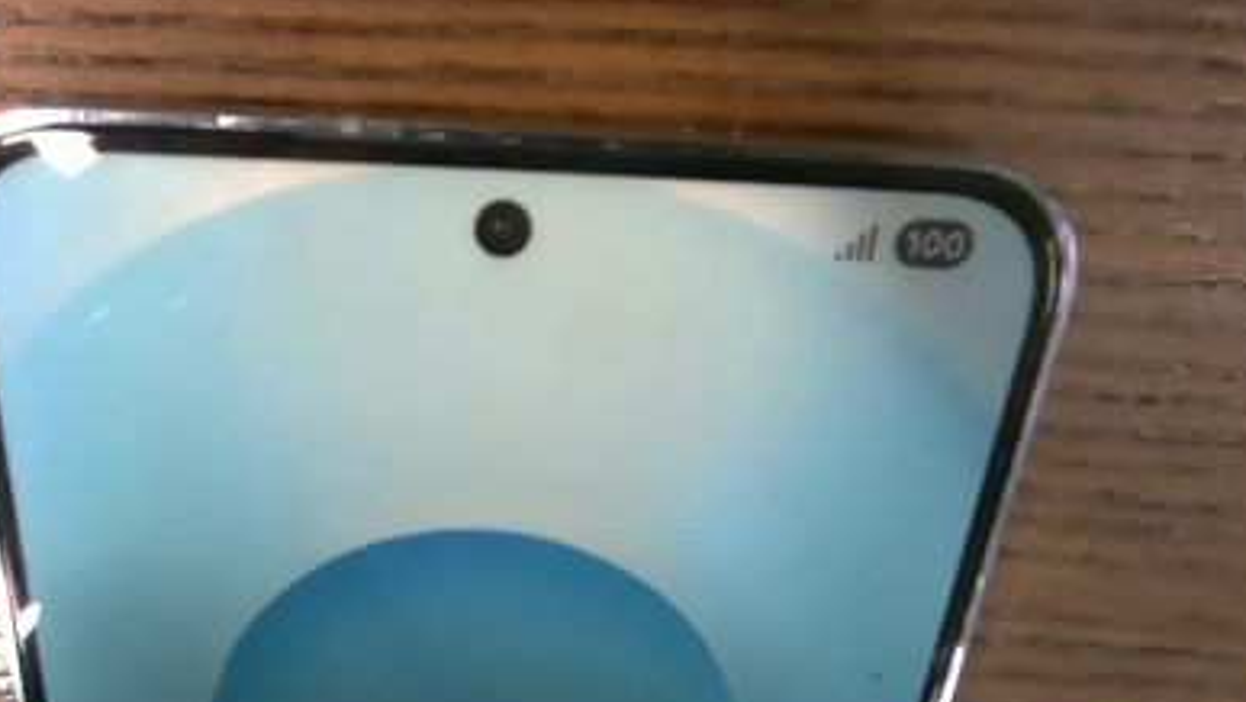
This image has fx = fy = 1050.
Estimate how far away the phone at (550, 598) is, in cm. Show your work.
True size: about 7.1 cm
Edge pixels: (1, 598), (977, 598)
Size in pixels = 977 - 1 = 976 px
Depth = focal length * true size / size in pixels = 1050 * 7.1 / 976 = 7.6 cm
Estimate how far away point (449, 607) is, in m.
0.077
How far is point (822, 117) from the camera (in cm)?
7.0
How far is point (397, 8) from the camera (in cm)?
6.6
